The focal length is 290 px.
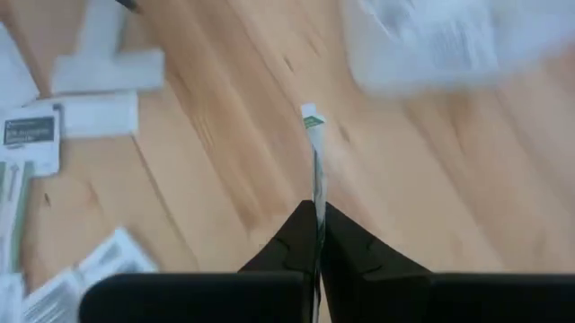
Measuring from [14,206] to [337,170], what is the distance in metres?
0.245

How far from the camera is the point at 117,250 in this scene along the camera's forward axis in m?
0.210

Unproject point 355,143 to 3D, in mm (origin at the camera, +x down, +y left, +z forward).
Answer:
(-14, -51, 233)

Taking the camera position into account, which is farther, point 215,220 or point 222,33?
point 222,33

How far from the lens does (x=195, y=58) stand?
0.243m

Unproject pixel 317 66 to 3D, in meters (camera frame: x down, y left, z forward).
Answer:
(-0.079, -0.022, 0.245)

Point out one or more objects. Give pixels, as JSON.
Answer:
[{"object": "narrow white-and-olive strip packet", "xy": [314, 161]}]

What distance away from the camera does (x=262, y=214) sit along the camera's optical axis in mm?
220

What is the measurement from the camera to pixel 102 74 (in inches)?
9.37

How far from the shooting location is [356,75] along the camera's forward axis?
9.58 inches

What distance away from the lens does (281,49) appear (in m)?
0.247

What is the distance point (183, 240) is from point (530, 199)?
270 mm

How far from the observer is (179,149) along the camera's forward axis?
0.228m

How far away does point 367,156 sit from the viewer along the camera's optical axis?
0.758ft

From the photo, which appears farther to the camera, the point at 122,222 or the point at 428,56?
the point at 428,56

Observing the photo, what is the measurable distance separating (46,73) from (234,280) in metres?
0.293

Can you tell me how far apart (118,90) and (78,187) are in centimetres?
8.3
